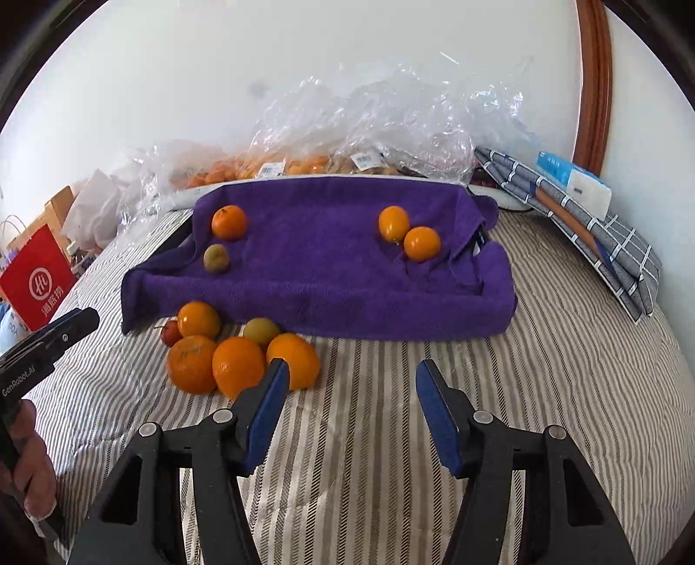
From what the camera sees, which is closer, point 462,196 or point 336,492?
point 336,492

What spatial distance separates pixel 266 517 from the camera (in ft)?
0.326

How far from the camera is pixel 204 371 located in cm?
14.2

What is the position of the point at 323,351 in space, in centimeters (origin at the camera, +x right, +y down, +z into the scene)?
(-1.9, 3.8, 17.9)

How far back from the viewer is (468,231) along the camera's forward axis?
0.232m

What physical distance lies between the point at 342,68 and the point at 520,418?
0.537 meters

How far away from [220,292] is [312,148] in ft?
1.092

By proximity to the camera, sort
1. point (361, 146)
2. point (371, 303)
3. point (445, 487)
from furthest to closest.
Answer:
point (361, 146) > point (371, 303) > point (445, 487)

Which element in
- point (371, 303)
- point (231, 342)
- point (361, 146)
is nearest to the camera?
point (231, 342)

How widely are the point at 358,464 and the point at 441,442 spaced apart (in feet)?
0.223

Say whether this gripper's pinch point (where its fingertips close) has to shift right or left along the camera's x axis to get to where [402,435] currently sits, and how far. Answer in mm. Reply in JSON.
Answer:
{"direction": "right", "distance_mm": 27}

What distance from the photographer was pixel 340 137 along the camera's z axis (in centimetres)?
39.2

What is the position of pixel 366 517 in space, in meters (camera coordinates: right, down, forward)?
(0.007, 0.112, 0.101)

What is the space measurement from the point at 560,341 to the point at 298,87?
1.756ft

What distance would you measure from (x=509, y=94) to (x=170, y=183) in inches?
20.04

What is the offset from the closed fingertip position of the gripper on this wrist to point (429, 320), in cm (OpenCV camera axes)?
(4.8, -2.0, 3.7)

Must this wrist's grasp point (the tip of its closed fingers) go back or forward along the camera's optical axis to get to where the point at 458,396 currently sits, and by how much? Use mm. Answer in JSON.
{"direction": "back", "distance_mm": 45}

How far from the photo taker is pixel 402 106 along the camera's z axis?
1.113 ft

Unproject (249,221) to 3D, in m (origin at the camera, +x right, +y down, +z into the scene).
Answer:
(-0.127, -0.091, 0.305)

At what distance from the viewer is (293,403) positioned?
15.2 cm

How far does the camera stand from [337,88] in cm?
36.3

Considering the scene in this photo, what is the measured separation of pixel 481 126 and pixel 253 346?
34.7cm

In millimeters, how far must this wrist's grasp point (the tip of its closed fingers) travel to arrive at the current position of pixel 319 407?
42

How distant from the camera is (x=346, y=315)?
0.174m

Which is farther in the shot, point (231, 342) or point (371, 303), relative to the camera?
point (371, 303)

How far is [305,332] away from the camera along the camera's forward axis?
0.187 meters

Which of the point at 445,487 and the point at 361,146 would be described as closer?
the point at 445,487
